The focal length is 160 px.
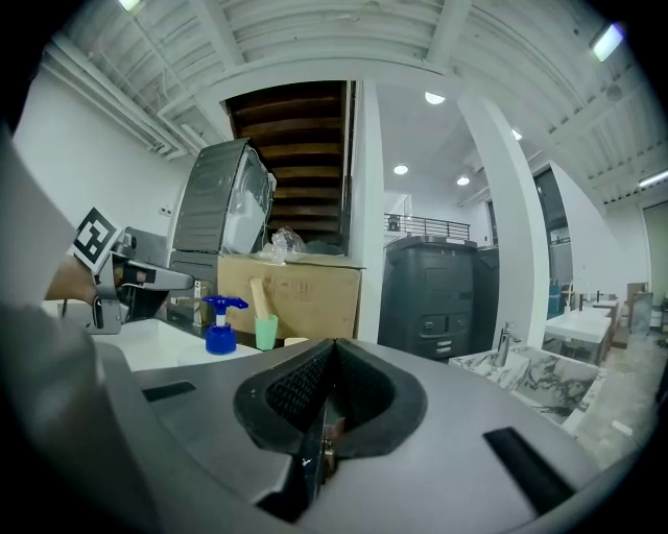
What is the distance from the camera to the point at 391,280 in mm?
913

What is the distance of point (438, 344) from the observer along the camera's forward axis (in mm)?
731

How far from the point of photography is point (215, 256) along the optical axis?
79.4 cm

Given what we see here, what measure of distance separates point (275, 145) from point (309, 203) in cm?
88.7

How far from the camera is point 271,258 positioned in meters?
0.580

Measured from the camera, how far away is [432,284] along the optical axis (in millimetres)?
778

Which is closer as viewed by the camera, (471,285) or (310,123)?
(471,285)

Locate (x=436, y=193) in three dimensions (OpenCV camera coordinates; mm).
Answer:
(2874, -1977, 3885)

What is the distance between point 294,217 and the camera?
90.72 inches

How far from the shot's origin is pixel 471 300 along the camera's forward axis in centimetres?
77.0

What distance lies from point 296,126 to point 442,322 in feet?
6.823

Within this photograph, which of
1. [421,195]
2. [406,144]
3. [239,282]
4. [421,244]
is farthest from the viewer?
[421,195]

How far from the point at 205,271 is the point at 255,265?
59.5 centimetres

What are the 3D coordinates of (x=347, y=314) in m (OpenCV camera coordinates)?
(0.034, 0.167, 0.493)

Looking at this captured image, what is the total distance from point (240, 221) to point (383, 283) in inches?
39.06

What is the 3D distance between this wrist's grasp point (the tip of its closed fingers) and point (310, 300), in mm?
391

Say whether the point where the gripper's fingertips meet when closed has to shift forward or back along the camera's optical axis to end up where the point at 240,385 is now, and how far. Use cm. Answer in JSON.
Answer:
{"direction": "back", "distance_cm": 5.7}

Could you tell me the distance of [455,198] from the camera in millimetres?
3885

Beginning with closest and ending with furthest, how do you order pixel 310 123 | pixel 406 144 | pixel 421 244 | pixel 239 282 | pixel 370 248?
1. pixel 239 282
2. pixel 370 248
3. pixel 421 244
4. pixel 310 123
5. pixel 406 144

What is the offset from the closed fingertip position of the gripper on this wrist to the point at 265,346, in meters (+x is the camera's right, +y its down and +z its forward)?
(-0.196, 0.190, 0.295)

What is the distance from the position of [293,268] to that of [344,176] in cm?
171.6

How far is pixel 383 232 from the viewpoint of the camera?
2.364 feet

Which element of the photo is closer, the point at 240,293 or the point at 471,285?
the point at 240,293

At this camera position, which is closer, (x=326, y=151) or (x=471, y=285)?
(x=471, y=285)

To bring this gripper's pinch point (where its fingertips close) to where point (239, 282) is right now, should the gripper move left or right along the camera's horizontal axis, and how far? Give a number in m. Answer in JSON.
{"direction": "left", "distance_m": 0.328}

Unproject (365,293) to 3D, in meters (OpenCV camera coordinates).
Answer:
(0.132, 0.140, 0.695)

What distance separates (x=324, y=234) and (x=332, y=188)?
30.32 inches
